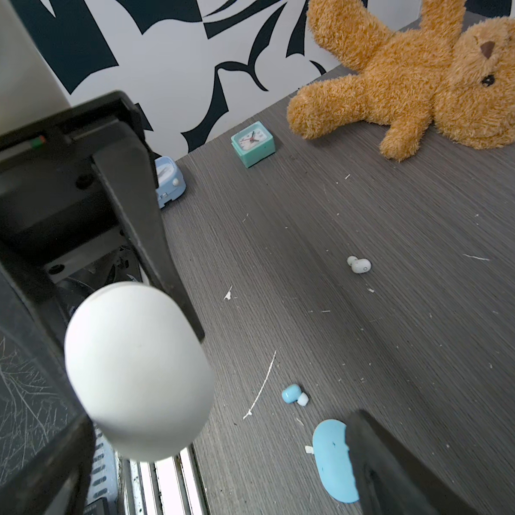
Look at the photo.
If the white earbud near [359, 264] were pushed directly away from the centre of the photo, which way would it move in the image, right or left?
right

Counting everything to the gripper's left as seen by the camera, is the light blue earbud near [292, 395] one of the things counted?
no

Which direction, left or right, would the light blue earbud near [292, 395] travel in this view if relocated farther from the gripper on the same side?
right

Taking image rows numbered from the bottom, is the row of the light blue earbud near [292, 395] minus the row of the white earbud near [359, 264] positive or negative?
negative

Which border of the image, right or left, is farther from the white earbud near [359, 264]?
left

